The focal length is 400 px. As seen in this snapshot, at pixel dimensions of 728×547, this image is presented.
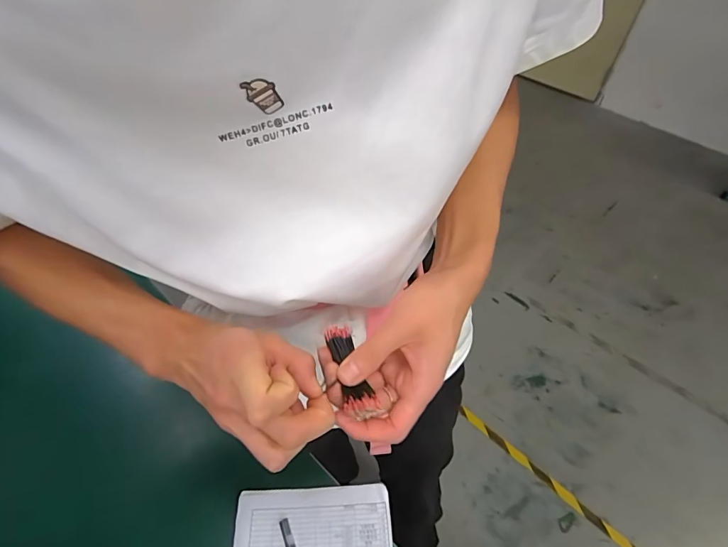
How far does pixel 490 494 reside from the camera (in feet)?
4.36

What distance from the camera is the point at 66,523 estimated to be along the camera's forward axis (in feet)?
2.26

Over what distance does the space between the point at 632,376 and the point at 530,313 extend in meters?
0.47

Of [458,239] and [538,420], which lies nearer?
[458,239]

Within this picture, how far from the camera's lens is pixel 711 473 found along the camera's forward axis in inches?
56.04

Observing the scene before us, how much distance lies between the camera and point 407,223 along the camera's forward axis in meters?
0.30

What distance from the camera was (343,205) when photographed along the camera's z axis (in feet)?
0.96

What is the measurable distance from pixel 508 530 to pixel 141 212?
142.4 centimetres

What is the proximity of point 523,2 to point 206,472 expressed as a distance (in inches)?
38.09

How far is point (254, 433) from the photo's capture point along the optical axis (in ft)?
0.84

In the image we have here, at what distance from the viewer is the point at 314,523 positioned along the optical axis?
57.0cm

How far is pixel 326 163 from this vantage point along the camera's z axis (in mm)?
285

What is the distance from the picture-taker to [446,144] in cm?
27.6

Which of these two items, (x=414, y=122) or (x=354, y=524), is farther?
(x=354, y=524)

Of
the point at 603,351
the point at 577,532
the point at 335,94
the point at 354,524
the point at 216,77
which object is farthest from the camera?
the point at 603,351

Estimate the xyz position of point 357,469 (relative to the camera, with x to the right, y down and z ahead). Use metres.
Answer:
(-0.018, 0.580, 1.195)

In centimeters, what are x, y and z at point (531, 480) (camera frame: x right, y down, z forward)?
(56.9, 70.1, 136.6)

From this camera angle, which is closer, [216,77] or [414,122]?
[216,77]

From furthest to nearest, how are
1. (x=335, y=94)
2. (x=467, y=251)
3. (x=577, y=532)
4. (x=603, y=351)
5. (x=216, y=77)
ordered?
(x=603, y=351), (x=577, y=532), (x=467, y=251), (x=335, y=94), (x=216, y=77)

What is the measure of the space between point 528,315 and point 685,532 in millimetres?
910

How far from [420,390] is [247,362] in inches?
4.73

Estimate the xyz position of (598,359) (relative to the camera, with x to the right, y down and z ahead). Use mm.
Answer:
(1027, 374, 1764)

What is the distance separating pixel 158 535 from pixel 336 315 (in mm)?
666
